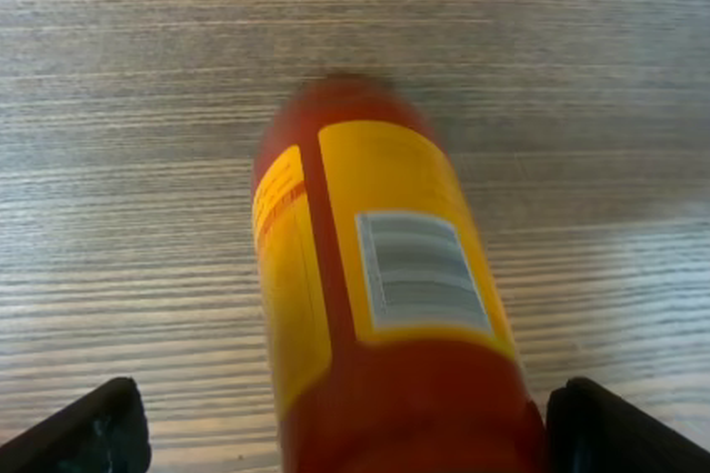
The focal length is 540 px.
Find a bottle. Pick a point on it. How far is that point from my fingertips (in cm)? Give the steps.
Where the fingertips would meet: pixel (351, 407), depth ≈ 9.5 cm
Bottle: pixel (411, 428), depth ≈ 7.4 cm
Forward = object depth - fingertip depth = 7.4 - 9.5 = -2.1 cm
Right of the fingertips ≈ 0.9 cm
Down from the fingertips ≈ -0.4 cm
Distance = √(forward² + right² + down²) = √((-2.1)² + 0.9² + (-0.4)²) = 2.3 cm
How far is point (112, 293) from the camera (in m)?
0.222
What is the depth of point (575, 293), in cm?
24.8
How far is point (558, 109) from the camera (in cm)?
19.7
